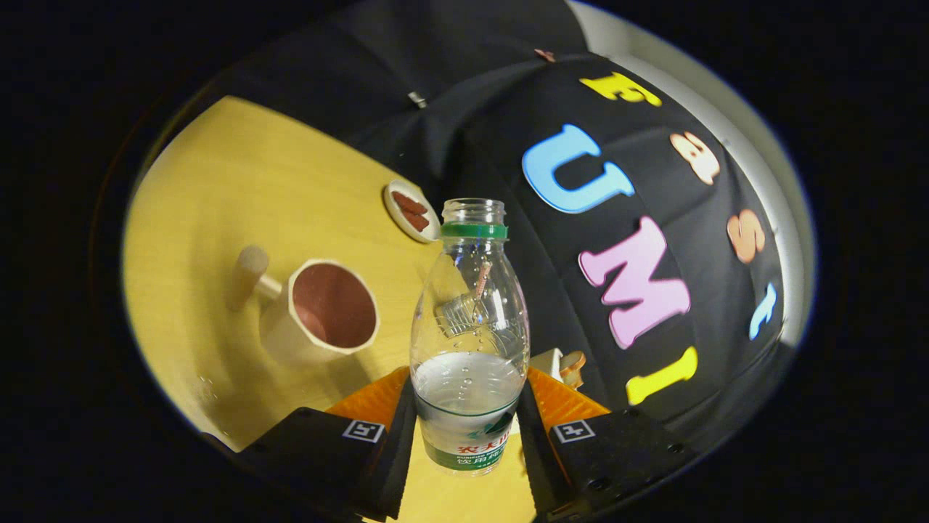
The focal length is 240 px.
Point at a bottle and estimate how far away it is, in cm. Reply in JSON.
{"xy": [469, 340], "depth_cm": 9.5}
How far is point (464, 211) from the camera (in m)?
0.099
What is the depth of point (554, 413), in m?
0.082
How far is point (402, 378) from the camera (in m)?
0.119
